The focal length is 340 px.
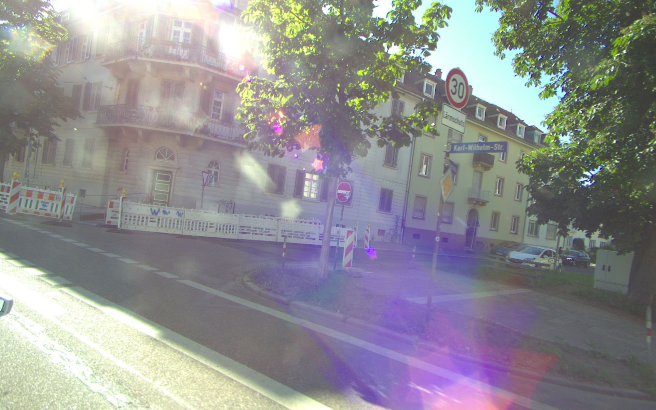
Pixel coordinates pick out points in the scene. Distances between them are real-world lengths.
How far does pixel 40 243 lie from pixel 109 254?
5.38 ft

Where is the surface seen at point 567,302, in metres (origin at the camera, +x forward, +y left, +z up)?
(9.23, -6.52, -2.32)

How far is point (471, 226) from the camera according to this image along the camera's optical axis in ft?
104

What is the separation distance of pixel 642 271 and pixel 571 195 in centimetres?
256

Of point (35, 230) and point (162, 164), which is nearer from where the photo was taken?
point (35, 230)

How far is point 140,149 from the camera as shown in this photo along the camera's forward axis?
17.9 metres

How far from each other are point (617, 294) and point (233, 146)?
55.6ft

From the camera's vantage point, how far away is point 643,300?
8947 mm

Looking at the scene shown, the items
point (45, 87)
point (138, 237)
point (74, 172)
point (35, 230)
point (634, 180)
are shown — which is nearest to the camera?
point (634, 180)

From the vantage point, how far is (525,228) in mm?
35529

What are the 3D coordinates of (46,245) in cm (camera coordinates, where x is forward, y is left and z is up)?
(755, 633, -68)

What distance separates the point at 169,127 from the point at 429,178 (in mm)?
19314

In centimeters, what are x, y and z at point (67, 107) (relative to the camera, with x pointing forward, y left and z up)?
(1570, 1219, 478)

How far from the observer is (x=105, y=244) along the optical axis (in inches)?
355

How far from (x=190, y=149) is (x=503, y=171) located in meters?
28.6

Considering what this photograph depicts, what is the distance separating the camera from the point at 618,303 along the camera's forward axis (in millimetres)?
8968

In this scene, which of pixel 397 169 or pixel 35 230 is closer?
pixel 35 230

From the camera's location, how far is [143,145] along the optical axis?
58.7ft

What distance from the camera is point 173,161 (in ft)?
67.6

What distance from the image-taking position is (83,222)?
1364 centimetres

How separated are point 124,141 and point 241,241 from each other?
1028 cm

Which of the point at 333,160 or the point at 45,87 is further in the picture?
the point at 45,87

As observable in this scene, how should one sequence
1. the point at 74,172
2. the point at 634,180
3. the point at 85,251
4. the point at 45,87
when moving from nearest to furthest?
the point at 85,251 < the point at 634,180 < the point at 45,87 < the point at 74,172
